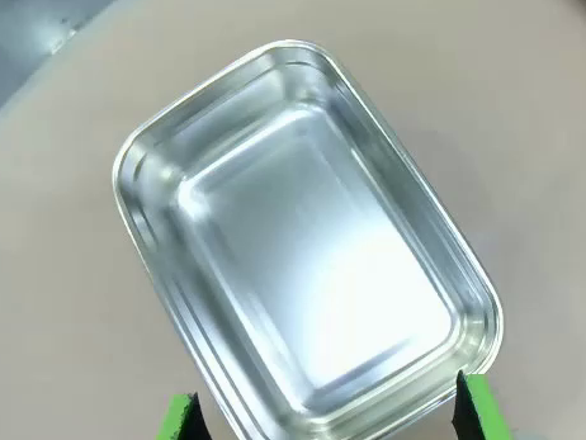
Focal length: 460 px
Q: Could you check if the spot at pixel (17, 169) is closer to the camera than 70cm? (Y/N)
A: Y
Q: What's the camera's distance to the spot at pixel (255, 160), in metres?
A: 0.27m
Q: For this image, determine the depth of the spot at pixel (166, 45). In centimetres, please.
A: 31cm
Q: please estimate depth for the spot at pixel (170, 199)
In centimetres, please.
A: 28cm
